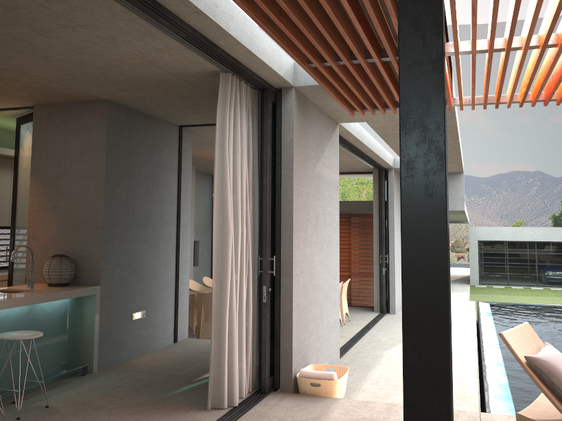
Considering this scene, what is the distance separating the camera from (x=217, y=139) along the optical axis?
5.35m

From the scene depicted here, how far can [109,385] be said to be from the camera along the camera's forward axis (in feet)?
19.6

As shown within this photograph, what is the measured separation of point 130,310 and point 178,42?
146 inches

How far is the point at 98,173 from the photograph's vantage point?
663 centimetres

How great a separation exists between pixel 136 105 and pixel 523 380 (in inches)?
231

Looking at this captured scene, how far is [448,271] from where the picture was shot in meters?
1.65

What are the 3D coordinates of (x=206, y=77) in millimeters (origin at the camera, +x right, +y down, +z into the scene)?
(-699, -1258, 5628)

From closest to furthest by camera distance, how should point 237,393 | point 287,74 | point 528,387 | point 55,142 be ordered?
point 237,393, point 287,74, point 55,142, point 528,387

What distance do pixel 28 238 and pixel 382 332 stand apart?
672 centimetres

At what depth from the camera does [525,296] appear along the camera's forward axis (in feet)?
80.1

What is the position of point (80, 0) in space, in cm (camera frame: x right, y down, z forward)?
(-126, -132, 370)

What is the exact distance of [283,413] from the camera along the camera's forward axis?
5.25 meters

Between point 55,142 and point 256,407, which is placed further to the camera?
point 55,142

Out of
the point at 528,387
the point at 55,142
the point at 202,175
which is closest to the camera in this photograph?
the point at 55,142

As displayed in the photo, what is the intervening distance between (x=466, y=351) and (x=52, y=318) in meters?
6.37

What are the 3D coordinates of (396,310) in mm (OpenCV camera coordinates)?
(2579, 2224, 13894)

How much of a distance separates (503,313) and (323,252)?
8.60 meters

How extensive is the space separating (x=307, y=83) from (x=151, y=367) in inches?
139

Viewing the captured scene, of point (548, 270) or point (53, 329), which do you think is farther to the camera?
point (548, 270)

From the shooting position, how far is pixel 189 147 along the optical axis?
864 centimetres

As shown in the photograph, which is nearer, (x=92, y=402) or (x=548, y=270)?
(x=92, y=402)

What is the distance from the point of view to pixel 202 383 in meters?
6.12

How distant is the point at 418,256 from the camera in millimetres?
1669
